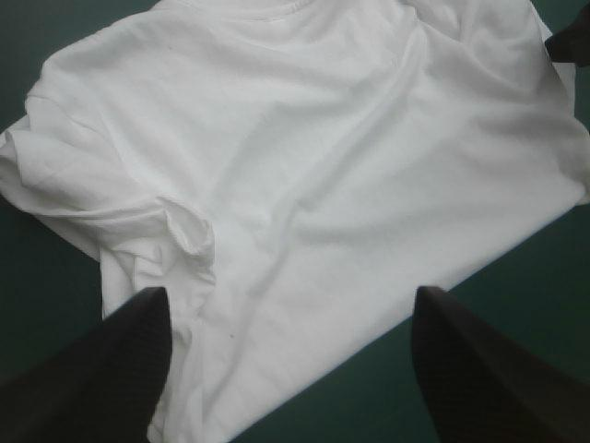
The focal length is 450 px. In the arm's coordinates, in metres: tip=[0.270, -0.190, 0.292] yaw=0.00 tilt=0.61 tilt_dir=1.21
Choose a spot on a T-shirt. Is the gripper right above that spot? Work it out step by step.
T-shirt: pixel (323, 166)
Going straight down, the gripper lands at: (223, 305)
Error right in the image ~ 0.077 m
Error up in the image ~ 0.104 m
Image right, in the arm's axes = (cos(yaw), sin(yaw)) = (cos(0.00), sin(0.00)) = (1.000, 0.000)
Image up, in the arm's axes = (-sin(yaw), cos(yaw)) = (0.000, 1.000)
Move = error right * image right + error up * image up = 0.077 * (1.000, 0.000) + 0.104 * (0.000, 1.000) = (0.077, 0.104) m
New position = tip + move = (0.270, -0.190) + (0.077, 0.104) = (0.347, -0.086) m
Distance to move = sqrt(0.077**2 + 0.104**2) = 0.129 m
Lined up (within 0.02 m)? 0.129 >= 0.02, so no
